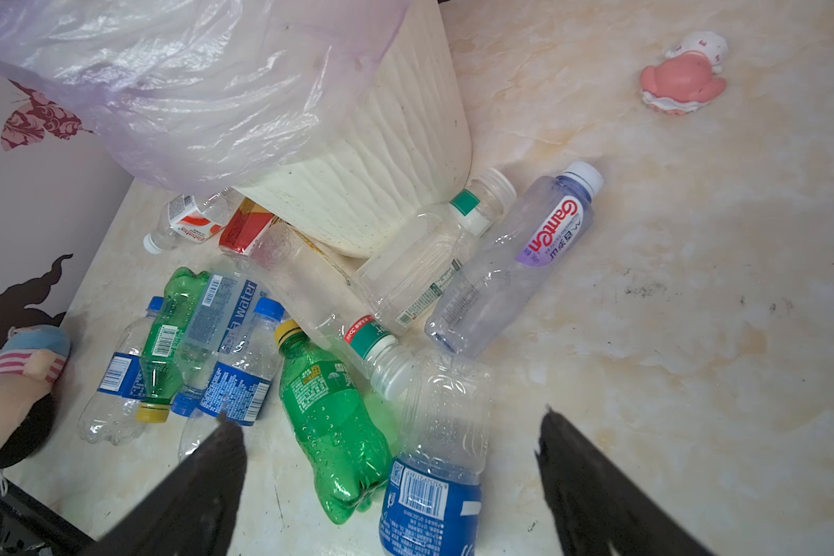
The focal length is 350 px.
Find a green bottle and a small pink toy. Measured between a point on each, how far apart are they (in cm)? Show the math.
Green bottle: pixel (343, 444), depth ≈ 27.4 cm
Small pink toy: pixel (680, 85), depth ≈ 29.8 cm
Difference across the image ≈ 39.0 cm
Depth difference = 29.8 − 27.4 = 2.4 cm
Straight-line distance = √(difference across the image² + depth difference²) = √(39.0² + 2.4²) = 39.1 cm
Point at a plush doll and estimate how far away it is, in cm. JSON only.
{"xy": [0, 423], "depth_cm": 45.1}
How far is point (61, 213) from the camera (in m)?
0.669
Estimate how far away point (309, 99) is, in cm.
19.1
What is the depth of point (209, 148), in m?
0.197
